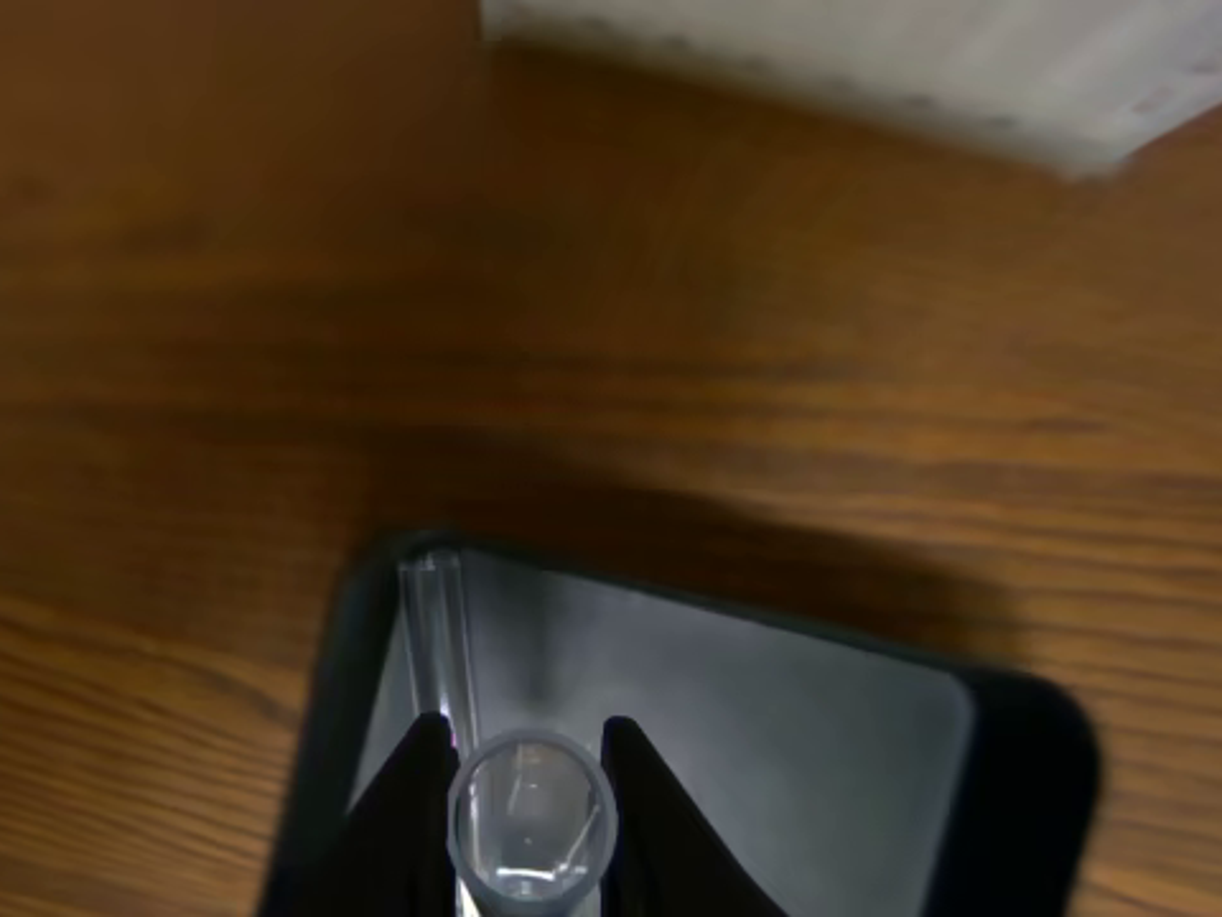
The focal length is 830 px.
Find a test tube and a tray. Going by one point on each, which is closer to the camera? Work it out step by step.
Test tube: at (530, 816), depth: about 8.6 cm
Tray: at (1027, 762), depth: about 21.0 cm
Compare the depths: 8.6 < 21.0
Closer to the camera: test tube
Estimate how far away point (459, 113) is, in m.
0.24
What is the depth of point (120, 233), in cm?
24.1
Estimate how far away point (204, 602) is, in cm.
23.8
